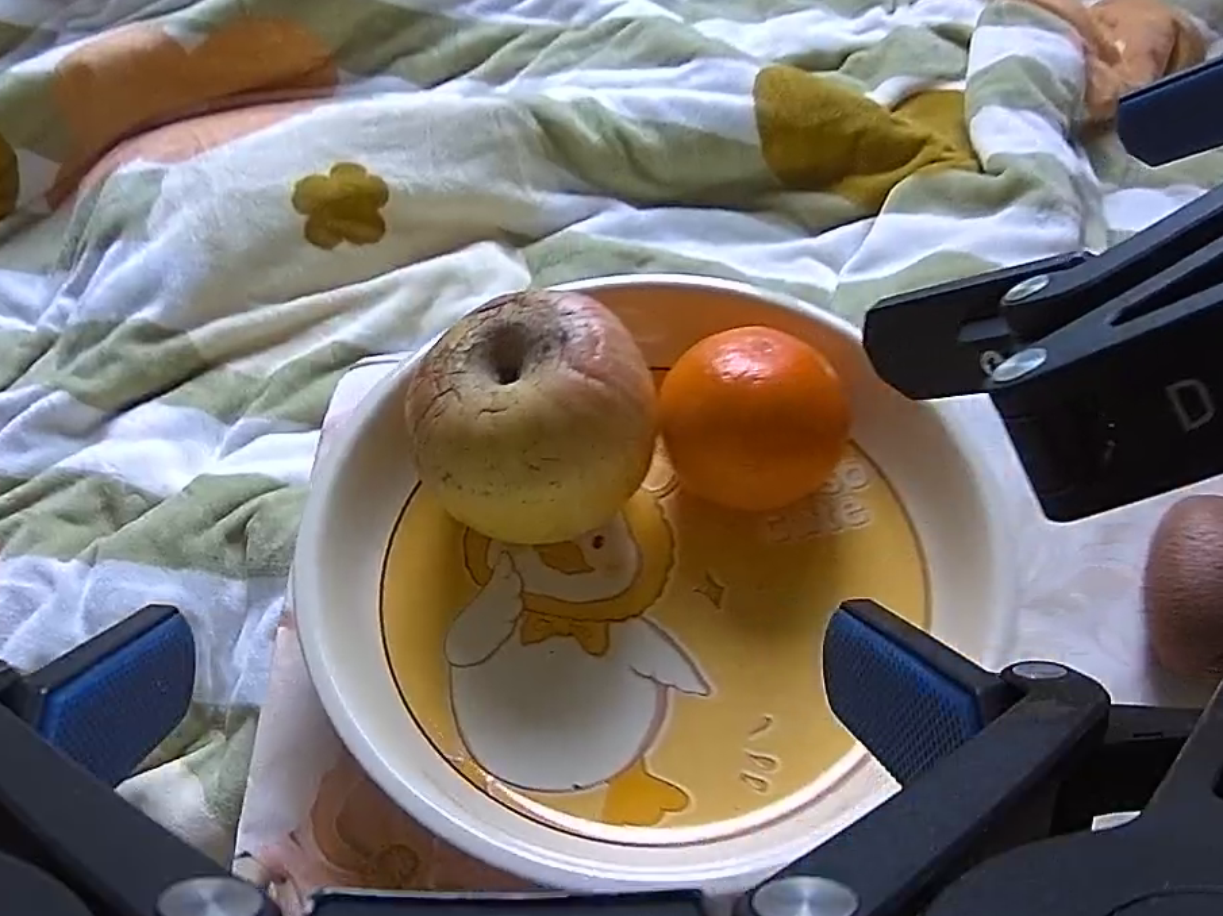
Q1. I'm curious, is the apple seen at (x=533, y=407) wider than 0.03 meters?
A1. Yep

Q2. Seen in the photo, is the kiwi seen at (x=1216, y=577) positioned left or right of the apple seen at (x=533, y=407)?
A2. Right

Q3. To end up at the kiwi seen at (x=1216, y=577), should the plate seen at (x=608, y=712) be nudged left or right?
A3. Right

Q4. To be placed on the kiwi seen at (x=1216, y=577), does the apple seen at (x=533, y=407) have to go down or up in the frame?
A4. Down

